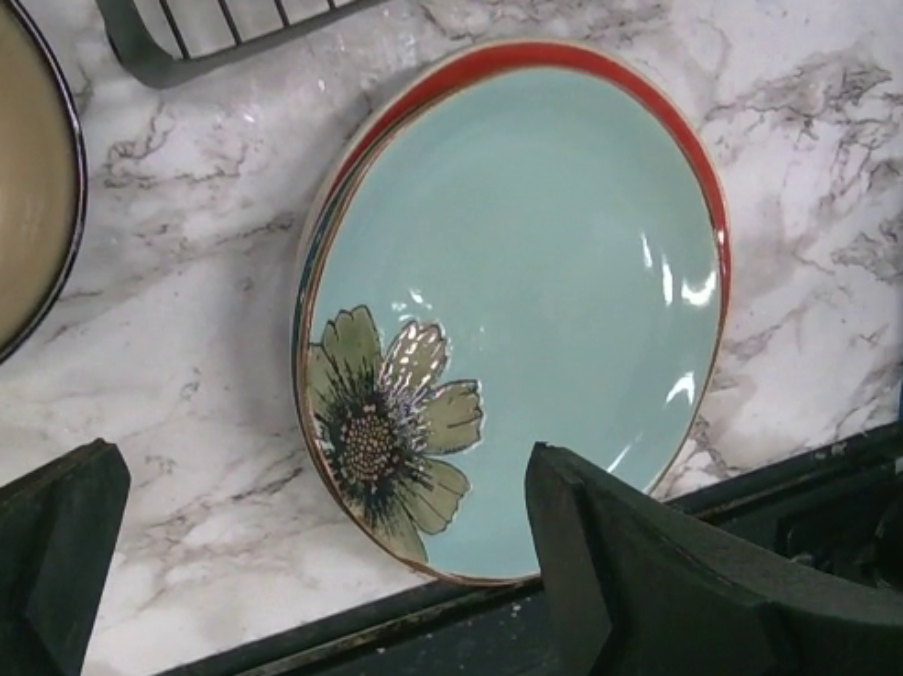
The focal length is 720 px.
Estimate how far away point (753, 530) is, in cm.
41.8
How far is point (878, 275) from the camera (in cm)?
41.7
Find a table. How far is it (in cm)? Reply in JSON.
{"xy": [193, 411], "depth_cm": 27.4}
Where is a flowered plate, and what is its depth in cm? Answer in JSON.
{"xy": [515, 290], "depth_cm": 28.5}
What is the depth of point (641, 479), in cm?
32.0
